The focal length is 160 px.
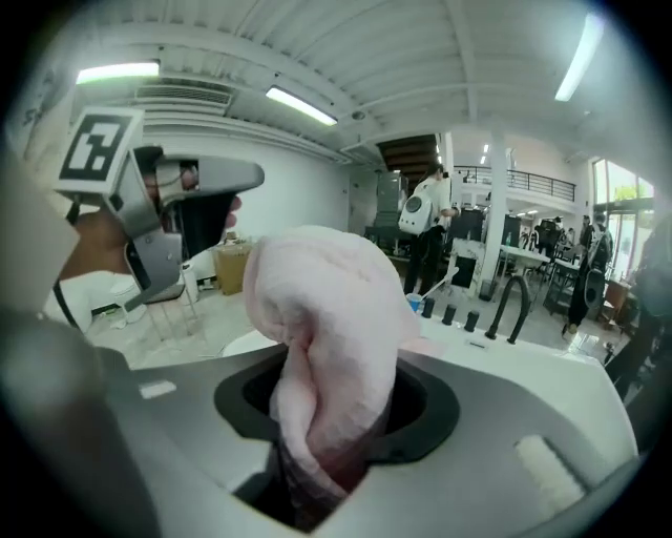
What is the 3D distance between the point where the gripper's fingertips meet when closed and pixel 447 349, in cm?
60.9

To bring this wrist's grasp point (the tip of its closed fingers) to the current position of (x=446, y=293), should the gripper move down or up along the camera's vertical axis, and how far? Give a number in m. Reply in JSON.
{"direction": "down", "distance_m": 0.345}

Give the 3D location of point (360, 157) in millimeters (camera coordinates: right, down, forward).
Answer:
(572, -2847, 3616)

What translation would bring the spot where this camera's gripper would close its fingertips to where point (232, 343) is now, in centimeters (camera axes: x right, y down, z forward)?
(-37.2, 21.9, 36.7)

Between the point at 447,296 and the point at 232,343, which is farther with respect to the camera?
the point at 447,296

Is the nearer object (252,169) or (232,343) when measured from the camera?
(252,169)

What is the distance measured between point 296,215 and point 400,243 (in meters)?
2.267

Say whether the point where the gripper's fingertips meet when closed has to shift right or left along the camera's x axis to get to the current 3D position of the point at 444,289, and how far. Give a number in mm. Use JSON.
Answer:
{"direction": "right", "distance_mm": 1605}

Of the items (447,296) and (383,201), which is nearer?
(447,296)

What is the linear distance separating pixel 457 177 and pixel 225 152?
4.484 metres

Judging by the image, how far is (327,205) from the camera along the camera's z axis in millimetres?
3980

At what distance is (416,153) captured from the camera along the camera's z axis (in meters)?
2.818

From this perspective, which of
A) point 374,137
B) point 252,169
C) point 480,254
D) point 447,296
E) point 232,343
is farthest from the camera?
point 374,137

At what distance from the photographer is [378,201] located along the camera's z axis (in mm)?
3138

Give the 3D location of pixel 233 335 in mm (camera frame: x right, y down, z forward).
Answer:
(-990, 650, 1270)

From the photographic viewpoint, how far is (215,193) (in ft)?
0.371

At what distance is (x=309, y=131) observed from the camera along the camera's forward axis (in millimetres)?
2643

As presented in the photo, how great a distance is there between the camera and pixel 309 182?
3.415 m

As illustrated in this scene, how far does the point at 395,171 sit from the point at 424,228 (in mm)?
1969

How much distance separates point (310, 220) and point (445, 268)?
9.853 ft

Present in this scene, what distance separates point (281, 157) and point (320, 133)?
95.1cm

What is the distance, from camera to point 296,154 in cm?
300.5

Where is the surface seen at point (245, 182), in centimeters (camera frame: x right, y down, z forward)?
(-9.0, -8.2, 13.0)

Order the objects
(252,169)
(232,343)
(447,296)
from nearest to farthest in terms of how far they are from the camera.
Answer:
1. (252,169)
2. (232,343)
3. (447,296)

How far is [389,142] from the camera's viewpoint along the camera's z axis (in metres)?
2.758

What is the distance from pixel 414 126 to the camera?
2031 millimetres

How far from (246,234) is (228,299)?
1.326 meters
